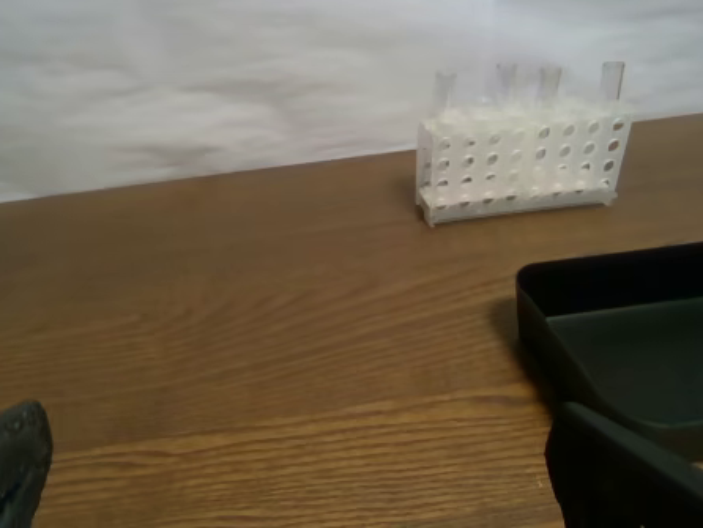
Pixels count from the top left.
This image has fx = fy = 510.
To slide the white perforated rack at (517,156) away from the centre of the photo, which side of it should I push, right or left?
left

If the left half of the photo were blacked out, could you still see the part of the black tray at (664,330)?
yes

A person stands in front of the camera, facing it. Which of their hands, right or left, is nearer to the black tray at (664,330)?
left

Taking x to grow rightward, would the offset dx = x_object - x_centre for the white perforated rack at (517,156) be positive or negative?
positive

